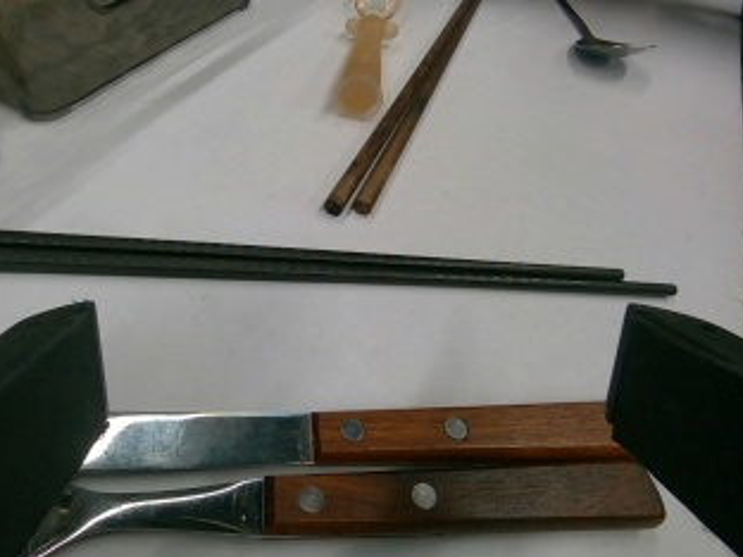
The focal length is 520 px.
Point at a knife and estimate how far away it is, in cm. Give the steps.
Position in the image: (556, 432)
Edge pixels: (354, 411), (355, 463)
Apparent size = √((355 - 354)² + (463 - 411)²) = 52 px
Real size ≈ 1.3 cm
Distance from the camera = focal length × real size / apparent size = 520 × 1.3 / 52 = 13.0 cm
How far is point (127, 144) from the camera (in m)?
0.201
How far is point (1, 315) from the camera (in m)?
0.148
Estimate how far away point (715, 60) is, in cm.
31.5
